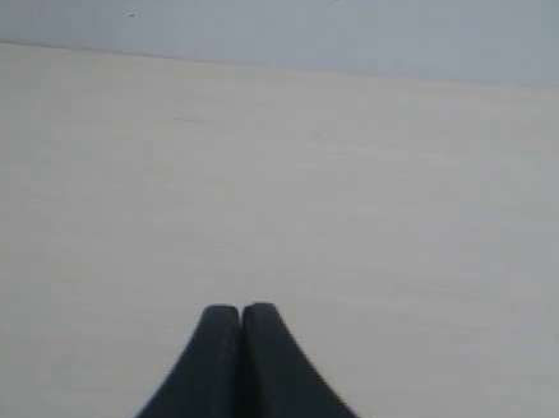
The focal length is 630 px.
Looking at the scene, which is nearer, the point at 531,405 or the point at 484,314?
the point at 531,405

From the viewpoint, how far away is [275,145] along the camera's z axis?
1.778 ft

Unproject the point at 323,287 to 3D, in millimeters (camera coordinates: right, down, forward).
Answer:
(27, 49, 400)

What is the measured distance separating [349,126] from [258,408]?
0.51 meters

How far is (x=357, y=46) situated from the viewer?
667 millimetres

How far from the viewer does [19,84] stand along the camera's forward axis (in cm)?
57.9

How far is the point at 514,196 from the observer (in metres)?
0.52

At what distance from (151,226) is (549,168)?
1.148 feet

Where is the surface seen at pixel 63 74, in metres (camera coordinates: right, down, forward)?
(-0.215, -0.134, 0.608)

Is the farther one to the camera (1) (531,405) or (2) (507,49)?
(2) (507,49)

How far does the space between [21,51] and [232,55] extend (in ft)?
0.73

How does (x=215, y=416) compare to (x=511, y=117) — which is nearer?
(x=215, y=416)

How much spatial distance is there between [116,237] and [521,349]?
256 millimetres

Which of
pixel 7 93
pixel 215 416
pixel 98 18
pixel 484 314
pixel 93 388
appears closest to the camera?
pixel 215 416

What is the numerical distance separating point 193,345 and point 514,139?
0.56m

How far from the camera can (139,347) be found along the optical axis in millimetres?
341

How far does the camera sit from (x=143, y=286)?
38.1cm

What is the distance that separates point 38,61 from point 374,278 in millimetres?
422

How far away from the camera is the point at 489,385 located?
1.156 ft

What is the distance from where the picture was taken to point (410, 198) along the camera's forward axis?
49.9 centimetres

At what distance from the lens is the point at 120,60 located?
652 millimetres

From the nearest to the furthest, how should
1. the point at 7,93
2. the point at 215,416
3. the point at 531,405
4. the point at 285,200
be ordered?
1. the point at 215,416
2. the point at 531,405
3. the point at 285,200
4. the point at 7,93

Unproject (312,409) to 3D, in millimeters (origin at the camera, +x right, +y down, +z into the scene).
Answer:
(4, 25, 82)
